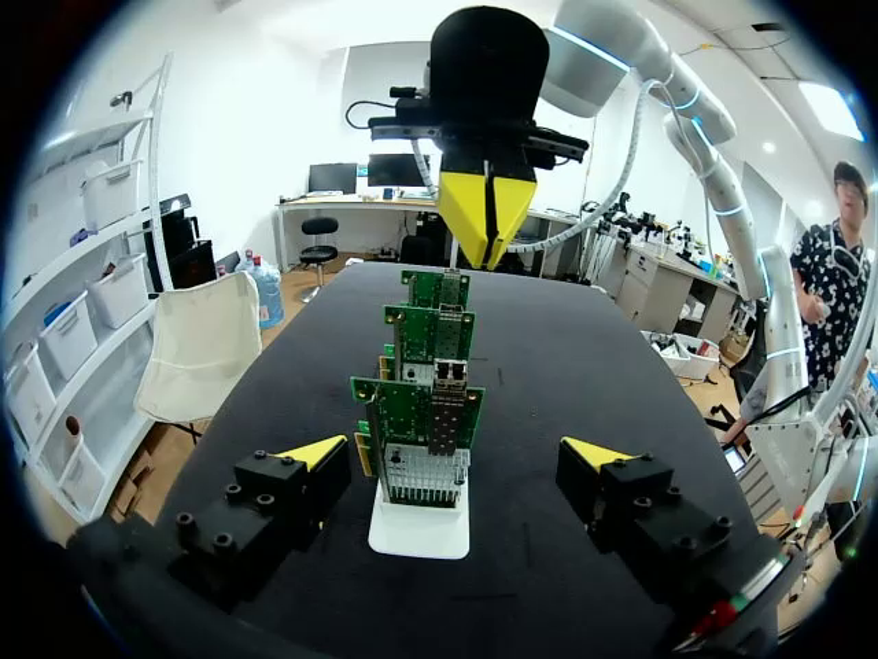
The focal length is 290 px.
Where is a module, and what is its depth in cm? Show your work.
Location: (416, 435)
Edge pixels: (353, 389), (482, 389)
Size in pixels = 482 - 353 = 129 px
Physical size ≈ 6.4 cm
Distance = focal length · physical size / size in pixels = 290 · 6.4 / 129 = 14.4 cm
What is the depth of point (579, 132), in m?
2.194
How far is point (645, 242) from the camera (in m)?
1.779
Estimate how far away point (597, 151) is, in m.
2.267
